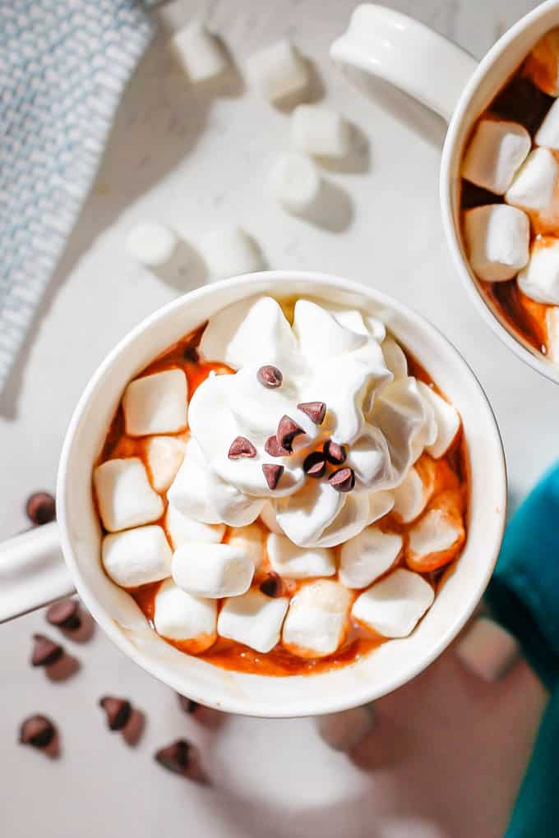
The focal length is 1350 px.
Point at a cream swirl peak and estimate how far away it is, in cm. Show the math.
Pixel: (303, 422)
Edges: (168, 493), (406, 370)
Span in the image = sqrt((406 - 168)^2 + (493 - 370)^2) = 268 px
Actual span ≈ 4.8 cm
Distance = focal length * actual span / span in the image = 1350 * 4.8 / 268 = 24.2 cm
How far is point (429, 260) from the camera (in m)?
0.305
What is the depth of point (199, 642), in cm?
25.8
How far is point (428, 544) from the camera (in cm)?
25.4
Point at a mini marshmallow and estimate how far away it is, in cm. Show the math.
Pixel: (394, 603)
Edges: (358, 622), (430, 586)
Span in the image = sqrt((430 - 358)^2 + (622 - 586)^2) = 80 px
Actual span ≈ 1.5 cm
Distance = focal length * actual span / span in the image = 1350 * 1.5 / 80 = 25.3 cm
